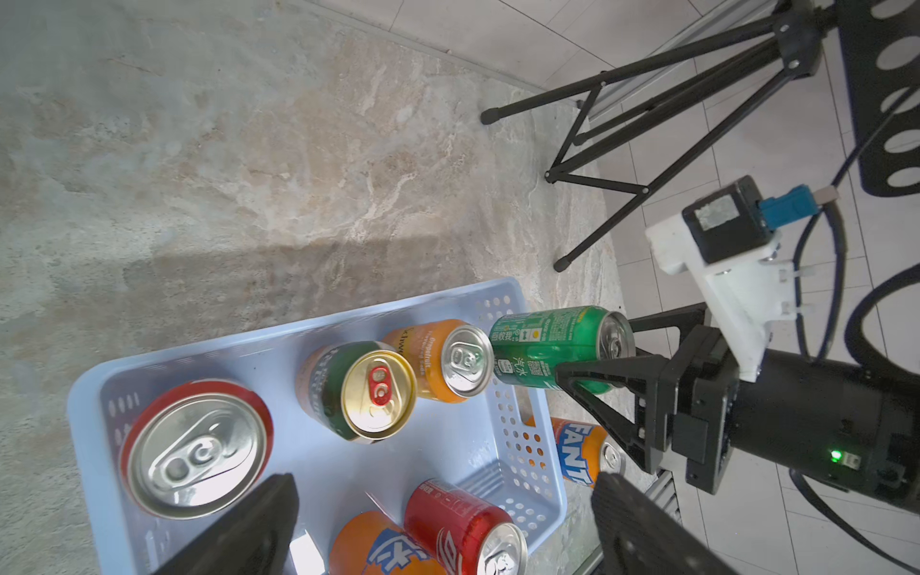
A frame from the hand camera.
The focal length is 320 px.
From the wrist camera, does the red can at (x=465, y=530) show up left or right of the gripper?

Looks like right.

fingers to the yellow-orange can at (x=445, y=348) how far

My estimate: 147 mm.

How far would my fingertips travel in a straight line to get to the gold-topped can at (x=356, y=380)?

About 120 mm from the gold-topped can at (x=356, y=380).

how far forward must the claw go to be level with the green can at (x=538, y=340)

That'd be 158 mm.

Along the approach vector, what's the offset from the TCP to the red can at (x=465, y=530)?

I'd say 89 mm.

I need to line up with the green can at (x=538, y=340). How far sideways?

75 mm right, approximately.

